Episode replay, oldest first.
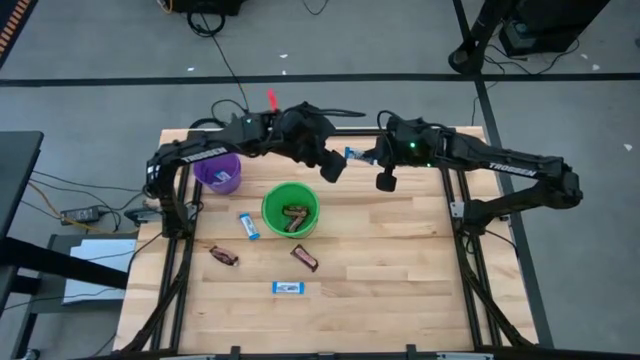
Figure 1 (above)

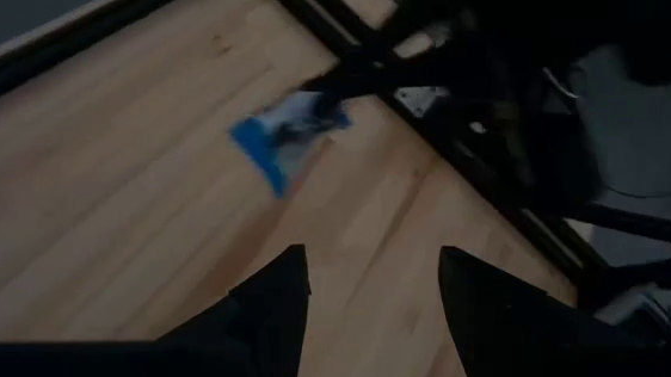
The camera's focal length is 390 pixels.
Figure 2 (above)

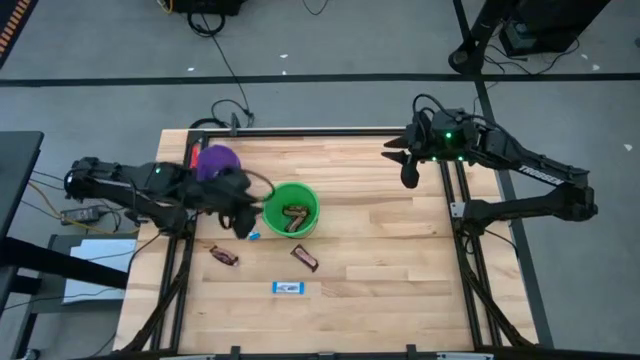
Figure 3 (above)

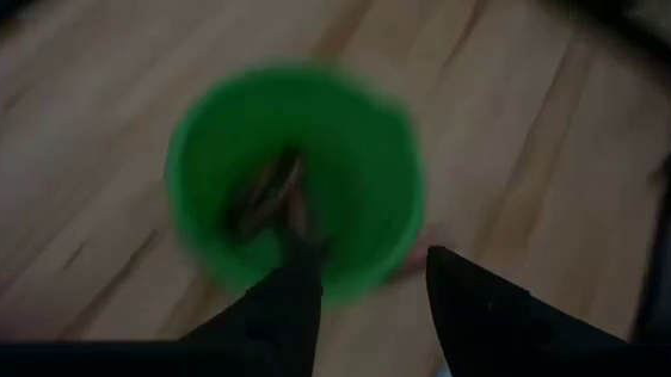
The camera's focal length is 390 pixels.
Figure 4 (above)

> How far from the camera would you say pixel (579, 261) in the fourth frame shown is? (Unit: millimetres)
434 millimetres.
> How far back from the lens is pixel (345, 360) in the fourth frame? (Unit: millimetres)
341 millimetres.
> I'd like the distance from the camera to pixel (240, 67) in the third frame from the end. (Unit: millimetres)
483 millimetres.
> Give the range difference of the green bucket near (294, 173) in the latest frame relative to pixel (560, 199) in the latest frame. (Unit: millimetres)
-121 millimetres.
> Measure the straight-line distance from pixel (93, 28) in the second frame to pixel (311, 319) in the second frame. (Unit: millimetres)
384 millimetres.
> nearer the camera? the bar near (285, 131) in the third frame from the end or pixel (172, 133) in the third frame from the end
The bar near (285, 131) in the third frame from the end.
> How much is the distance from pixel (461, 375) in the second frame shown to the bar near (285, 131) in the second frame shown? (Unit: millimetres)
443 millimetres.
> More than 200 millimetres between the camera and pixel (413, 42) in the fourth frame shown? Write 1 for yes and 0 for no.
1
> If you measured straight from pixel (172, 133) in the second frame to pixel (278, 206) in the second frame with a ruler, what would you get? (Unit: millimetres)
138 millimetres.
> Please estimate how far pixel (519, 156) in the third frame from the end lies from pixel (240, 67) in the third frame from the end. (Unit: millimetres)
389 millimetres.
